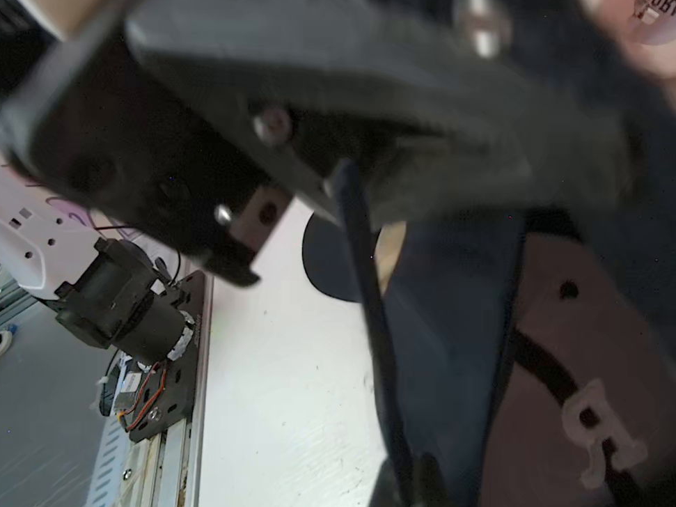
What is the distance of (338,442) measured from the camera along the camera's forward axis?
39.3cm

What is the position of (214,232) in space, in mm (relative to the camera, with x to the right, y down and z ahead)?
(-31, -6, 130)

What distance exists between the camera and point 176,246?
125 millimetres

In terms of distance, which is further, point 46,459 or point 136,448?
point 46,459

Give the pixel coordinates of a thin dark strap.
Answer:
[372,303]

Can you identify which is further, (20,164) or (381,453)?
(381,453)

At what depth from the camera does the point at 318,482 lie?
38.3 centimetres

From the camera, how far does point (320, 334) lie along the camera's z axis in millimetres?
474

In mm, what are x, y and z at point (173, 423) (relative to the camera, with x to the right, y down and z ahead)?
(-156, 154, 511)

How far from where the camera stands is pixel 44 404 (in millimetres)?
664

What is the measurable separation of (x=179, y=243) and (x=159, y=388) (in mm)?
454

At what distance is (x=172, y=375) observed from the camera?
543 mm

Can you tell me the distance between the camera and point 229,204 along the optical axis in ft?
0.427

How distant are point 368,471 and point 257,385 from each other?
0.518 feet

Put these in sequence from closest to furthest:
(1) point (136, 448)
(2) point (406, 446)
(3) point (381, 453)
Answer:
(2) point (406, 446)
(3) point (381, 453)
(1) point (136, 448)

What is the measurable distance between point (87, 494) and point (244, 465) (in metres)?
0.188

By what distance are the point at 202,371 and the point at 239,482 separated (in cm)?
14.2

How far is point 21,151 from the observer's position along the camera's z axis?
8.7 cm
